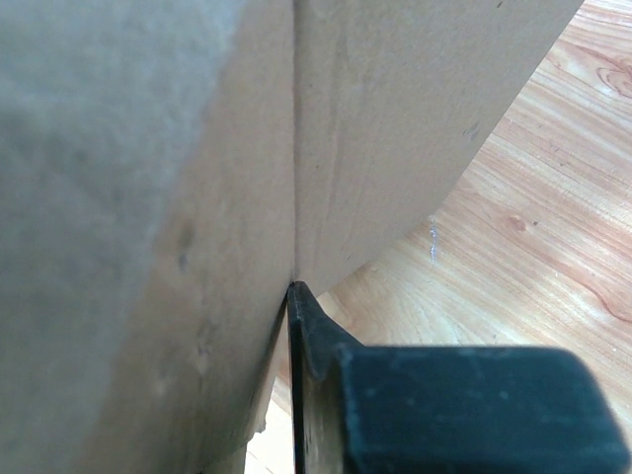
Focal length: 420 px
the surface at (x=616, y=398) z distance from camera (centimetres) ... 20.3
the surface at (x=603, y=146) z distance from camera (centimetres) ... 22.9
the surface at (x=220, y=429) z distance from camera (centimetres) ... 7.7
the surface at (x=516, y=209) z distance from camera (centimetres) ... 22.8
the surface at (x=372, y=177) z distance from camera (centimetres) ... 14.1
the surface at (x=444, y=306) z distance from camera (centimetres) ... 22.2
